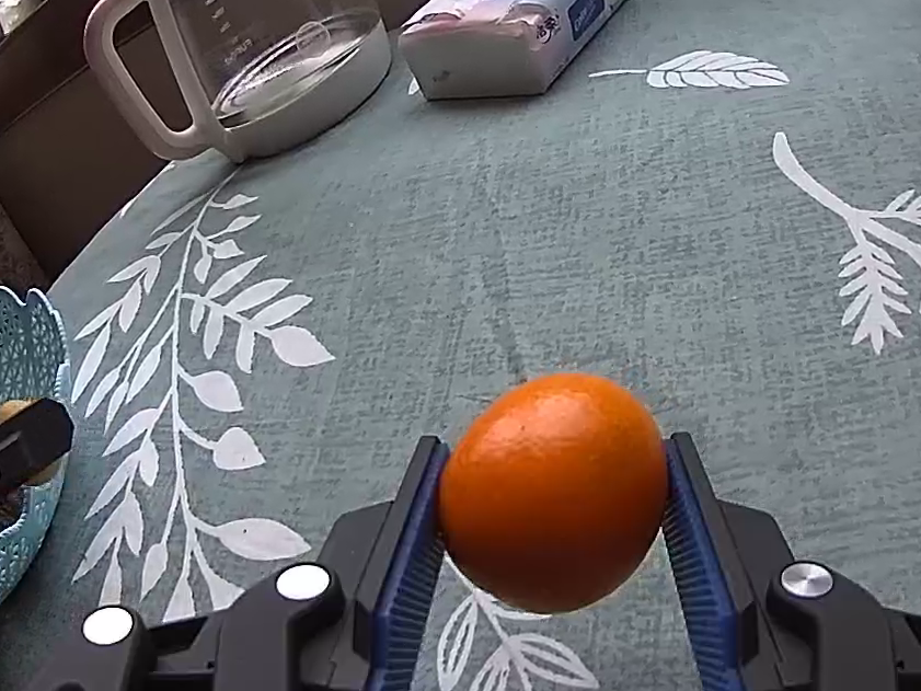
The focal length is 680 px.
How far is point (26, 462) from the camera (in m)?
0.144
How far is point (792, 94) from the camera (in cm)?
26.9
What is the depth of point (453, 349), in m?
0.229
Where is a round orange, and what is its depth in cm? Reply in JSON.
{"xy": [551, 490], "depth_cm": 9.7}
